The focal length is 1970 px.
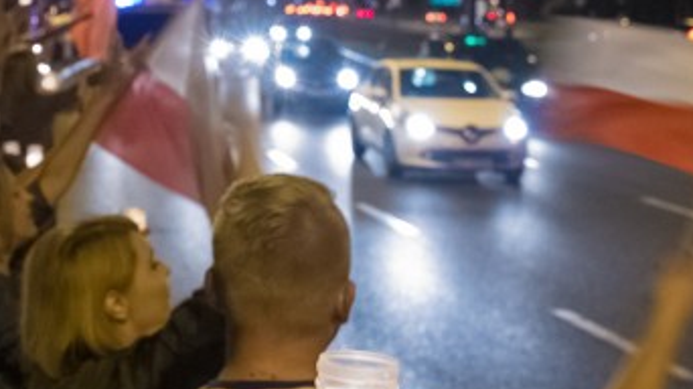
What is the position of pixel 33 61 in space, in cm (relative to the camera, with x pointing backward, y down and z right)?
(-1023, -68, -161)

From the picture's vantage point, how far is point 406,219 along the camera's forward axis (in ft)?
68.2

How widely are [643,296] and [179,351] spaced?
38.4 feet

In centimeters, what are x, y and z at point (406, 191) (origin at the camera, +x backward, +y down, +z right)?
(-2409, -4, 73)

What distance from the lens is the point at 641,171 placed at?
2760 centimetres

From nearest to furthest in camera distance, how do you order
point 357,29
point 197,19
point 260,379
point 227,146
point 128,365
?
point 260,379 < point 128,365 < point 227,146 < point 197,19 < point 357,29

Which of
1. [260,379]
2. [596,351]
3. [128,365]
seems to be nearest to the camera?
[260,379]

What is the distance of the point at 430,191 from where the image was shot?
24.2 meters

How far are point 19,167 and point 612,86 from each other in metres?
5.30

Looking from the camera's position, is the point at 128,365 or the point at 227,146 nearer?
the point at 128,365

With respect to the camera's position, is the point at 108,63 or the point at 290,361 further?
the point at 108,63

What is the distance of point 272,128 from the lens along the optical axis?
33.8 meters

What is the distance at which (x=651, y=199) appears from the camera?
23.5m

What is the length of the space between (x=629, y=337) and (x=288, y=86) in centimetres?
2269

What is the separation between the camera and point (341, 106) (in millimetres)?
37916

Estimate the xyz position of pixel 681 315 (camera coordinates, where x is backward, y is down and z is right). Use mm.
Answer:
(-3335, 206, 573)

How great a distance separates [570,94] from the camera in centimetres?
560

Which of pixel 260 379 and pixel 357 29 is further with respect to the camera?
pixel 357 29

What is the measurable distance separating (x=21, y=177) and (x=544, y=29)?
2.26 m

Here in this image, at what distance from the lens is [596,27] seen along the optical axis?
5.57 meters

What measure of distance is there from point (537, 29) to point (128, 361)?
7.40ft

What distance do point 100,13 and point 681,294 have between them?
15.4 feet

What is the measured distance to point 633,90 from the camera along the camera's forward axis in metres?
4.99
